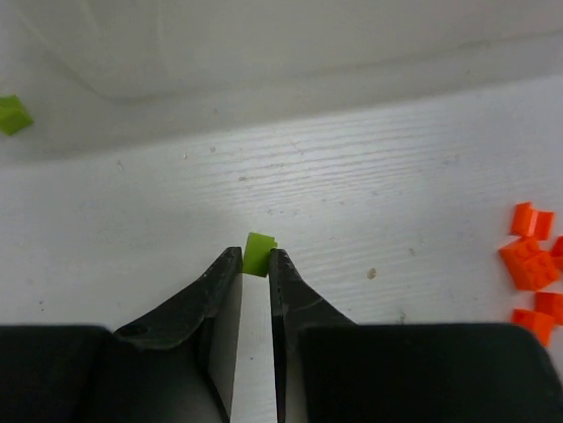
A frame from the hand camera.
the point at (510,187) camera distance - 0.216 m
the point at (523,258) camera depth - 0.201 m
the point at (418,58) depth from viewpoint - 0.217 m
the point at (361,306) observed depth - 0.193 m
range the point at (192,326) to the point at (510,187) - 0.203 m
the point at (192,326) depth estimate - 0.076 m
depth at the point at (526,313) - 0.198 m
